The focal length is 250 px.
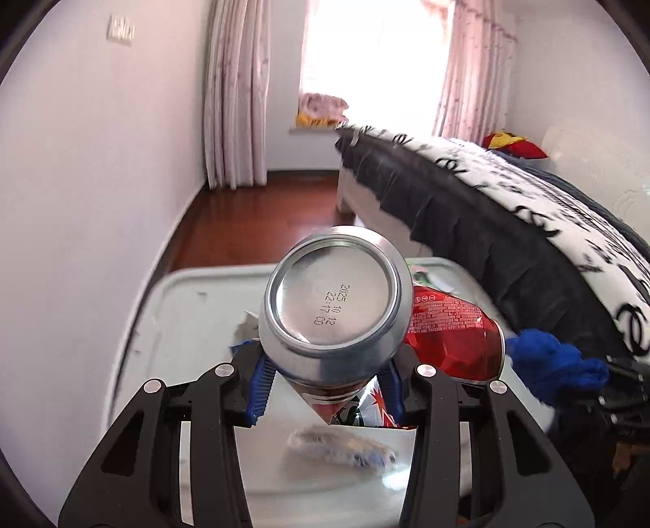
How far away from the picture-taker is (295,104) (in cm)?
168.2

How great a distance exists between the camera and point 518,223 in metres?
0.362

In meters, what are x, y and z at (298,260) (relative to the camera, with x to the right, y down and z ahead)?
(-0.011, -0.002, 0.098)

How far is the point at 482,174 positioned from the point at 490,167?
227 millimetres

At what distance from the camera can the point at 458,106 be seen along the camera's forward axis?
5.927 ft

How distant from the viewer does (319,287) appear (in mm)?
90

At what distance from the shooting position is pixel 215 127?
1507 millimetres

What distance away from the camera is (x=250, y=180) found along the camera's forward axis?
1.816m

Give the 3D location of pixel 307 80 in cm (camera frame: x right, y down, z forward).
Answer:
(-14.8, -147.7, 161.1)

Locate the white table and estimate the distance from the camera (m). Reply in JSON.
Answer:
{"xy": [178, 324], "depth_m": 0.341}

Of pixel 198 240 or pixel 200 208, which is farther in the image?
pixel 200 208

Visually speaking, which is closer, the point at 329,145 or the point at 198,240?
the point at 198,240

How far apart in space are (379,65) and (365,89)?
0.914 ft

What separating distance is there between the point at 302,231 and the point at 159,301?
102.7 centimetres

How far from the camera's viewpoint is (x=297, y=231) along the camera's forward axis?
1348 millimetres

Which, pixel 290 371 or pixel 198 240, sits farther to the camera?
pixel 198 240

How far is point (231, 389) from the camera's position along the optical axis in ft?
0.236

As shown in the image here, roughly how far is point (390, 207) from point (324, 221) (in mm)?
700
